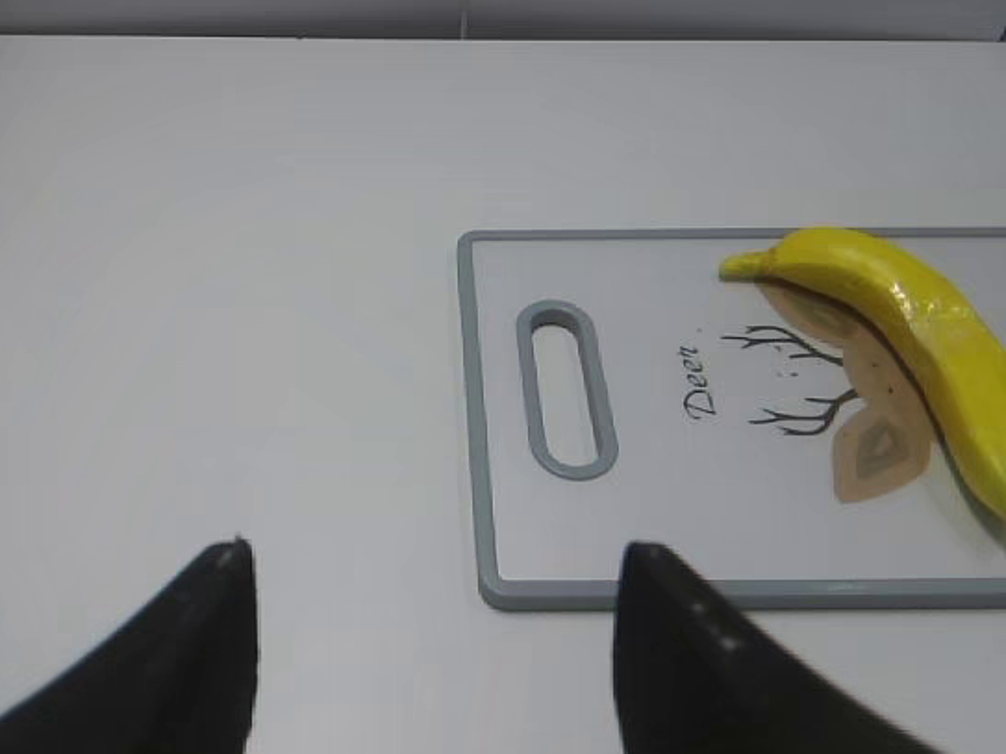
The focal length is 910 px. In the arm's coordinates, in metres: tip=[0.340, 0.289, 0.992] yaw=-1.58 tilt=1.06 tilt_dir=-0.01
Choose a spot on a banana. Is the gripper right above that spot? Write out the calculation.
Banana: pixel (955, 358)
Where the gripper would land: below the image
Gap right in the image ~ 0.242 m
Gap up in the image ~ 0.222 m
Image right, in the arm's axes = (cos(yaw), sin(yaw)) = (cos(-1.58), sin(-1.58)) = (-0.009, -1.000)
Image up, in the arm's axes = (-sin(yaw), cos(yaw)) = (1.000, -0.009)
Move = gap right * image right + gap up * image up = 0.242 * (-0.009, -1.000) + 0.222 * (1.000, -0.009) = (0.220, -0.244) m
Goal = tip + move = (0.340, 0.289) + (0.220, -0.244) = (0.560, 0.045) m
Distance to move = sqrt(0.220**2 + (-0.244)**2) = 0.329 m
Lined up (within 0.02 m)? 0.329 >= 0.02, so no
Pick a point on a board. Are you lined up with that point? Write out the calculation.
Board: pixel (740, 425)
Where the gripper would land: below the image
Gap right in the image ~ 0.150 m
Gap up in the image ~ 0.204 m
Image right, in the arm's axes = (cos(yaw), sin(yaw)) = (cos(-1.58), sin(-1.58)) = (-0.009, -1.000)
Image up, in the arm's axes = (-sin(yaw), cos(yaw)) = (1.000, -0.009)
Move = gap right * image right + gap up * image up = 0.150 * (-0.009, -1.000) + 0.204 * (1.000, -0.009) = (0.203, -0.152) m
Goal = tip + move = (0.340, 0.289) + (0.203, -0.152) = (0.543, 0.137) m
Distance to move = sqrt(0.203**2 + (-0.152)**2) = 0.254 m
Lined up (within 0.02 m)? 0.254 >= 0.02, so no
